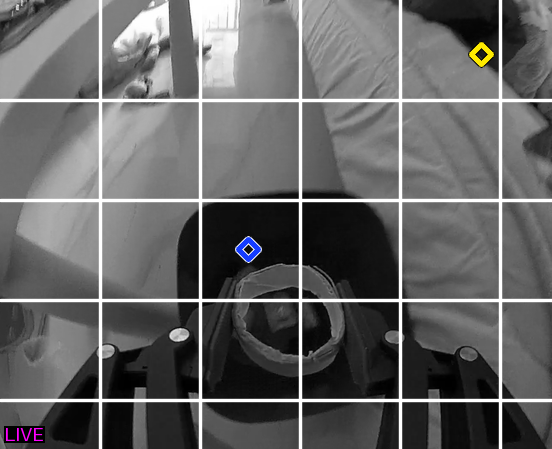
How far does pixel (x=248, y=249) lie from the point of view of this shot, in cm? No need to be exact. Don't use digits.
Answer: thirty-eight centimetres
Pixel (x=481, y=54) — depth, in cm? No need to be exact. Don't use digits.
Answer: twenty-two centimetres
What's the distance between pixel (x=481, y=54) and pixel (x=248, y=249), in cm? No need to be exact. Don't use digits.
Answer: forty-six centimetres
